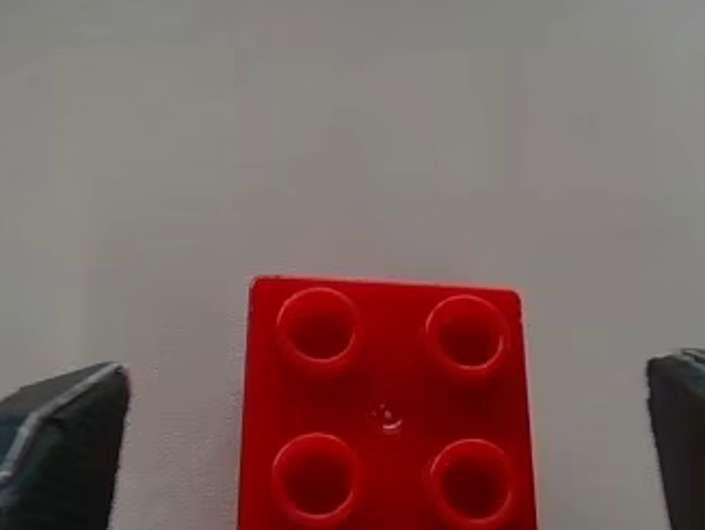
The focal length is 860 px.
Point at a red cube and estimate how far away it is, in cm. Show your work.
Pixel: (386, 448)
Edge pixels: (242, 429), (528, 434)
Apparent span = √((528 − 242)² + (434 − 429)²) = 286 px
Actual span ≈ 3.3 cm
Distance from the camera = focal length × actual span / apparent span = 860 × 3.3 / 286 = 9.9 cm
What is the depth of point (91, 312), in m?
0.129
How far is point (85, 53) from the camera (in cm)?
15.0
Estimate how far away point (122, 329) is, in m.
0.128
